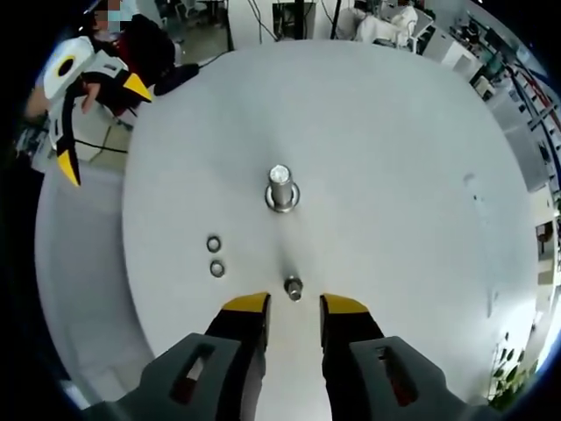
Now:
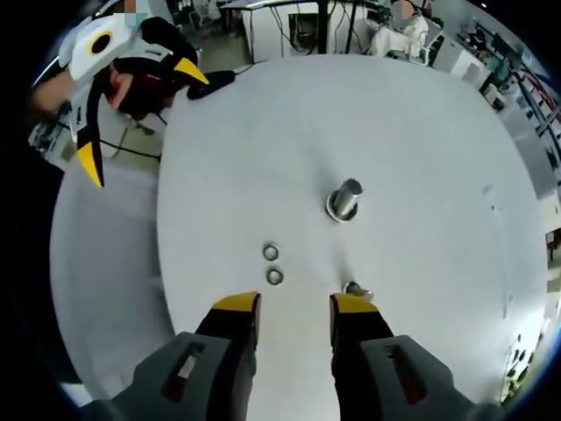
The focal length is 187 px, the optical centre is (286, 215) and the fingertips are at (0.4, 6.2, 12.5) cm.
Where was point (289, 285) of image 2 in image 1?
[231, 277]
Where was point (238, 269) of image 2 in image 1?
[186, 262]
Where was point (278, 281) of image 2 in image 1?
[221, 273]
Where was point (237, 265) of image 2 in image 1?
[185, 257]
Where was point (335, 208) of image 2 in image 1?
[274, 198]
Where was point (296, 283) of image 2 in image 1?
[238, 275]
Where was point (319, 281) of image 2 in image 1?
[261, 273]
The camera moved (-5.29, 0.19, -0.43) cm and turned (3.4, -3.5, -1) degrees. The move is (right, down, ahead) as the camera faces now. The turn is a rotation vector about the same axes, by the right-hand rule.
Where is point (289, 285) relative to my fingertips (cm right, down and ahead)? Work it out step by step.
Same point in image 1: (231, 277)
Lens distortion: too large to triangulate
Estimated depth ≈ 19.4 cm
Right of the camera ≈ 0.3 cm
Down from the camera ≈ 7.7 cm
From the fingertips = (right, down, depth) - fingertips = (0.3, 7.7, 19.4) - (0.4, 6.2, 12.5) = (-0.1, 1.5, 6.9) cm
If I closed now, would that point be between the fingertips? no
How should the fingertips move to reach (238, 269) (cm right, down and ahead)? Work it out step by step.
Same point in image 1: (186, 262)
Lens distortion: too large to triangulate
Estimated depth ≈ 20.2 cm
Right of the camera ≈ -5.5 cm
Down from the camera ≈ 6.2 cm
From the fingertips = (right, down, depth) - fingertips = (-5.5, 6.2, 20.2) - (0.4, 6.2, 12.5) = (-5.9, 0.0, 7.7) cm
If I closed now, would that point be between the fingertips? no
